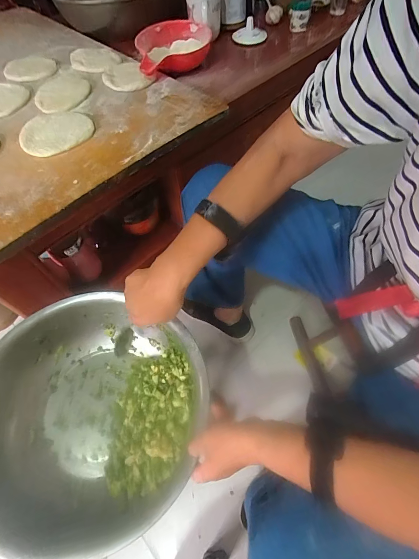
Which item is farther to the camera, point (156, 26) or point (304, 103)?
point (156, 26)

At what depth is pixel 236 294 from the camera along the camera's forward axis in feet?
2.29

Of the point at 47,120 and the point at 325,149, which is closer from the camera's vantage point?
the point at 325,149

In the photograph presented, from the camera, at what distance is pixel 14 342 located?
476mm

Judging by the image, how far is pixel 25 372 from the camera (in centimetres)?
49.4

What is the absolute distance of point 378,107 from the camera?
0.828ft

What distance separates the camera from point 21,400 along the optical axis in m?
0.49

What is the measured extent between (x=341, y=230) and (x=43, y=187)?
47.7cm

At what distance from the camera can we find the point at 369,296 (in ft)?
1.25

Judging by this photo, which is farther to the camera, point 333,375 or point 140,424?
point 333,375

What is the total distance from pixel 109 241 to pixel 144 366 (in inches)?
17.02

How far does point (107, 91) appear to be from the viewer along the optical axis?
1.891 feet

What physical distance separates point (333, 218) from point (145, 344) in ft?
1.31

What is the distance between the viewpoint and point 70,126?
0.51 metres

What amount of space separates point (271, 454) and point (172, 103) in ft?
1.94

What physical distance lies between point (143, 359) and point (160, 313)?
204 millimetres

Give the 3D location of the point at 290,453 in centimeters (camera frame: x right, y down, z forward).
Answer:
(8.2, 17.5, 30.3)

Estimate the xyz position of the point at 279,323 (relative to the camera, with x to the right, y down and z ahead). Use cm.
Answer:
(20.6, 12.9, 87.4)

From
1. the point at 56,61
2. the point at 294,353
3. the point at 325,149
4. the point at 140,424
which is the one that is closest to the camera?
the point at 325,149

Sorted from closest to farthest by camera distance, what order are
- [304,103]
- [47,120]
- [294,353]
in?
[304,103]
[47,120]
[294,353]

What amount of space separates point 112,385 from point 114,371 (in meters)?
0.02

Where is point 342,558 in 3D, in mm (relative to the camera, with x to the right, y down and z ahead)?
(114, 238, 259)

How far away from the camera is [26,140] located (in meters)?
0.50
